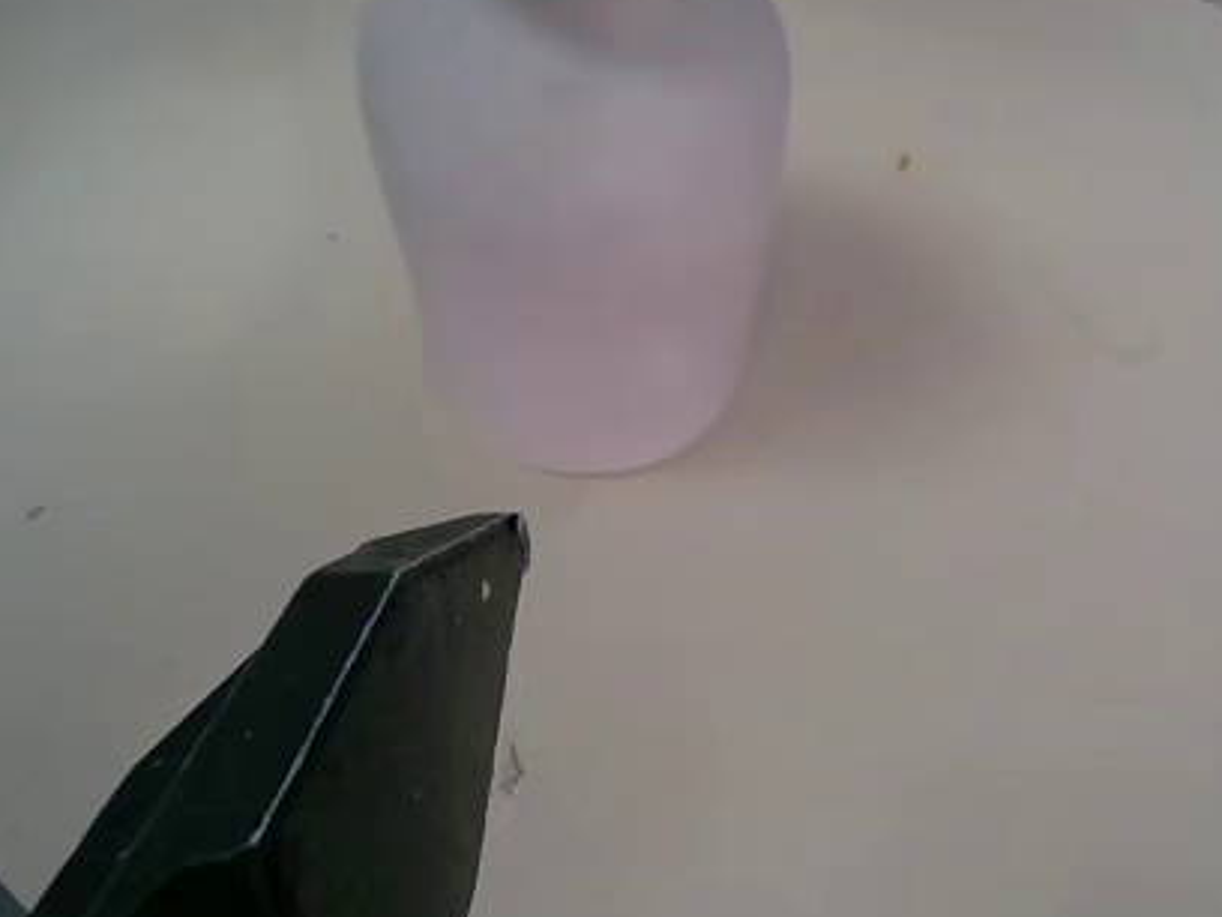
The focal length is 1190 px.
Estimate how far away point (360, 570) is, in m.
0.078
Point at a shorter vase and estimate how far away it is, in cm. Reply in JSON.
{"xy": [579, 166], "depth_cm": 19.2}
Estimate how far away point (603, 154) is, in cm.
19.1
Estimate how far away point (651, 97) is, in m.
0.190
